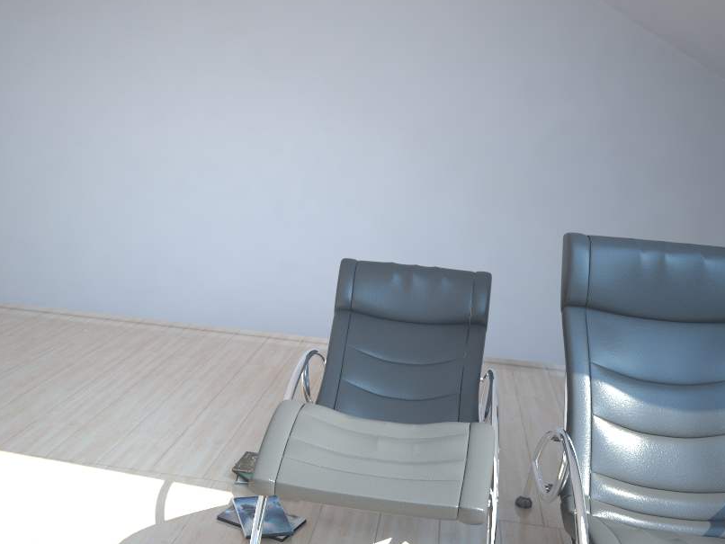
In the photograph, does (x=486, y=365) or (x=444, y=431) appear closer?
(x=444, y=431)

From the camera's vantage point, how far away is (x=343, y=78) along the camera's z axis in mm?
5430

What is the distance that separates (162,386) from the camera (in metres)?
4.67

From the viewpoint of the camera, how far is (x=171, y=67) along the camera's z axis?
5.56 meters

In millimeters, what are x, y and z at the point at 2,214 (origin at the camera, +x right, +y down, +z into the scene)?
(-2706, -432, 5916)

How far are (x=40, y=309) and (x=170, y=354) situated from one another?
1432 millimetres

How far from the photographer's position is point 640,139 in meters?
5.27

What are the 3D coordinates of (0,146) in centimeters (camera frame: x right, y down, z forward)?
(-268, -93, 582)

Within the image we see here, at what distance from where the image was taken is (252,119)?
556cm

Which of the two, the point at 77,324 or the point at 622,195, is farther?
the point at 77,324

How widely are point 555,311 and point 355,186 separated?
5.35 feet

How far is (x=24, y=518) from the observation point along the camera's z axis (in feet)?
10.2

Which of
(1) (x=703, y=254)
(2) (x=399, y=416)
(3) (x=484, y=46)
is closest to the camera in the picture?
(1) (x=703, y=254)

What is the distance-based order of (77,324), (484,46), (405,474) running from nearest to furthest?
(405,474) < (484,46) < (77,324)

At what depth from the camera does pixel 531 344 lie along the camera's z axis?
561cm

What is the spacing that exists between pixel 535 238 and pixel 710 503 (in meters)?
2.90

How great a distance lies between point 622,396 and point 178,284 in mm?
3729

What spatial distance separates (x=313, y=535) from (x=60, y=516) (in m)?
1.00

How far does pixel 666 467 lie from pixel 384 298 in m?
1.47

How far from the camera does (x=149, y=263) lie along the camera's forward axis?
584cm

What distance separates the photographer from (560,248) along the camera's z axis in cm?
546

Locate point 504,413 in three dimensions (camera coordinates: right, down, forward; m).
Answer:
(0.83, 0.83, 4.70)
